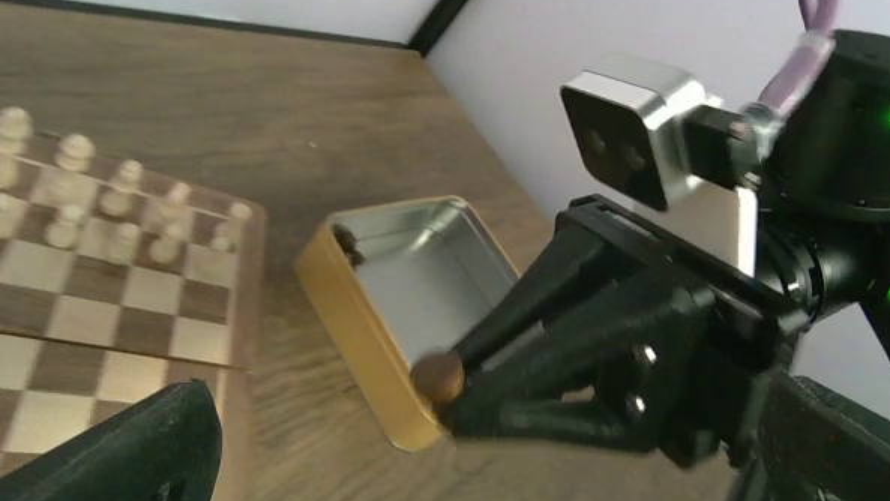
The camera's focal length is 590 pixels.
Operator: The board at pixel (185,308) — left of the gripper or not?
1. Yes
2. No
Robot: 1
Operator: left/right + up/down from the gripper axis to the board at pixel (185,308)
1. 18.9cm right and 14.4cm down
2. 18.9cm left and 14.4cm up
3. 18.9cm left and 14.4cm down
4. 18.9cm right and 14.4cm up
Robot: 3
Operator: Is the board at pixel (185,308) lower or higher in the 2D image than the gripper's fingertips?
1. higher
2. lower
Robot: 1
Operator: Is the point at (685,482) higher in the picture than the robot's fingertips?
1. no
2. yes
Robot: 1
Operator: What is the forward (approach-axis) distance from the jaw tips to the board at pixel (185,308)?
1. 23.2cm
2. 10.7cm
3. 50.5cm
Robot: 1
